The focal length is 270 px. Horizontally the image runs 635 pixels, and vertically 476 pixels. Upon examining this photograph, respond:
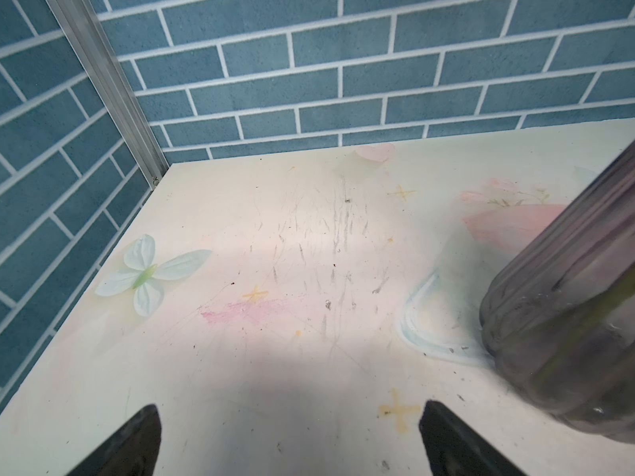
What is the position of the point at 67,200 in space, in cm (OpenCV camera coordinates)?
(-31.9, -4.5, 31.2)

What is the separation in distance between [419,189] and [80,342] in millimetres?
374

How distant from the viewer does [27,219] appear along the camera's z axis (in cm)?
26.5

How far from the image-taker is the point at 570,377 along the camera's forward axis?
5.64 inches

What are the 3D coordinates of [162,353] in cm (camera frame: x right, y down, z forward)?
(-12.8, 8.9, 20.1)

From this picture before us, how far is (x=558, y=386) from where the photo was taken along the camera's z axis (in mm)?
148

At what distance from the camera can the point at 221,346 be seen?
7.95 inches

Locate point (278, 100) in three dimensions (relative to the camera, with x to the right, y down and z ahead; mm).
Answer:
(-59, -186, 401)

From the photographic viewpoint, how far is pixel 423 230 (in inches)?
10.98

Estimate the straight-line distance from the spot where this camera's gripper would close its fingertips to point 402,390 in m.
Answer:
0.113

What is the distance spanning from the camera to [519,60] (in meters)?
0.374

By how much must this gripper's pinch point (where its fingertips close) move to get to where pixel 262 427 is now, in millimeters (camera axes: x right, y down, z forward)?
(-25, 56, 73)

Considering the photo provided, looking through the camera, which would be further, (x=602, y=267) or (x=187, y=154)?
(x=187, y=154)

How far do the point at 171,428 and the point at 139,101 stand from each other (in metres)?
0.431

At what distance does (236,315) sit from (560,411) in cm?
21.6

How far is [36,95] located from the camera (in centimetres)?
28.8

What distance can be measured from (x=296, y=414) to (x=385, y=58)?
0.392 meters

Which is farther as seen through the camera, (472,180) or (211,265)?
(472,180)

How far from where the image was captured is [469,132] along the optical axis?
0.431 metres

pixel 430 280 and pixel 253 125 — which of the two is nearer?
pixel 430 280

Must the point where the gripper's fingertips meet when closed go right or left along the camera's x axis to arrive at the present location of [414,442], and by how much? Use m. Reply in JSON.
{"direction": "right", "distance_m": 0.067}

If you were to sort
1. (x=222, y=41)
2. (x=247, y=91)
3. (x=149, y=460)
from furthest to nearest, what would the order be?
(x=247, y=91) → (x=222, y=41) → (x=149, y=460)

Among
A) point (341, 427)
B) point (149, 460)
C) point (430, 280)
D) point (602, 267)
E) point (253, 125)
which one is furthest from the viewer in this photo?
point (253, 125)

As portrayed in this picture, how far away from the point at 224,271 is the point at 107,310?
0.385ft

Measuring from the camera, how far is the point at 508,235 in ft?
0.872

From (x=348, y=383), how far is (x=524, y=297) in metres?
0.115

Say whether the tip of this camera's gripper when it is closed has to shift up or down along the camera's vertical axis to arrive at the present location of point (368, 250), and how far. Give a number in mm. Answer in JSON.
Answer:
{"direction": "up", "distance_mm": 45}
